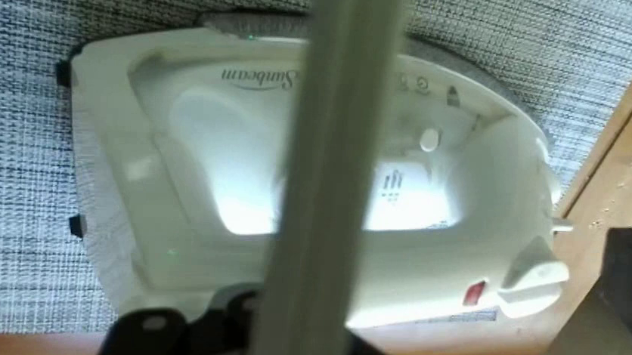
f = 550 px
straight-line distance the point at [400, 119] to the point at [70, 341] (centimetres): 23
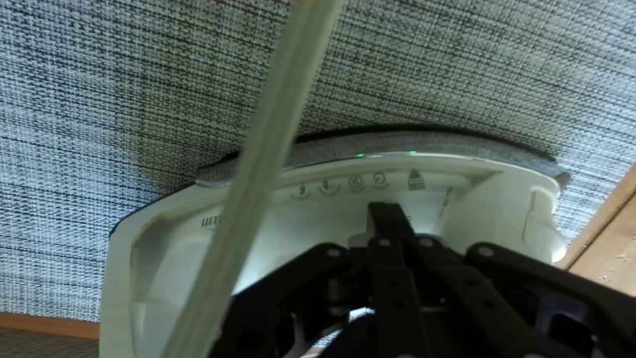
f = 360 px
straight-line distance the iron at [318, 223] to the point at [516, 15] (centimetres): 14
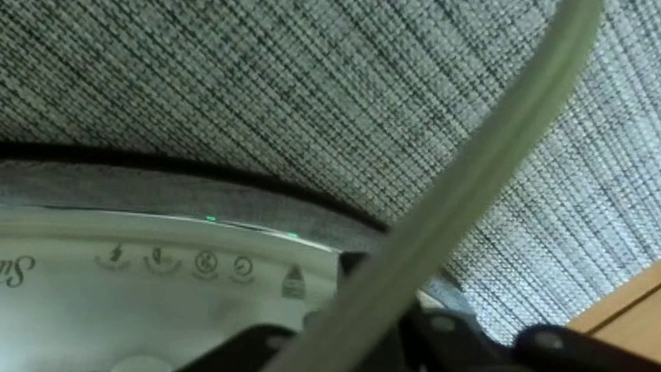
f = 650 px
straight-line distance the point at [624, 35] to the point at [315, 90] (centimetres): 11
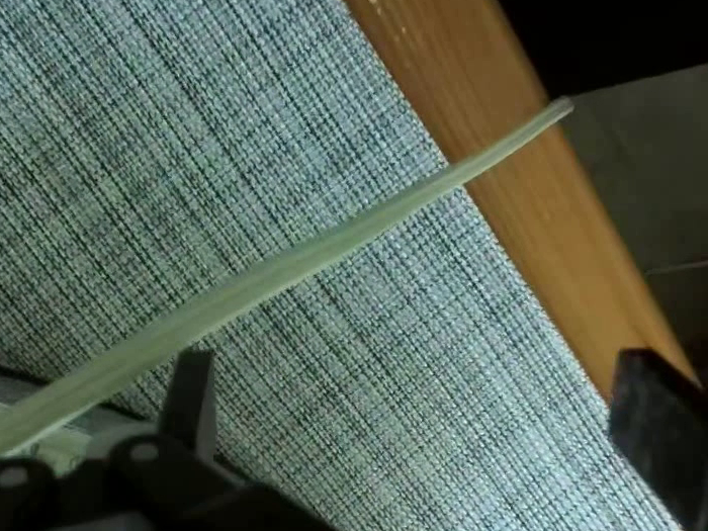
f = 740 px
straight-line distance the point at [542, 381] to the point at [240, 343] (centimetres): 12
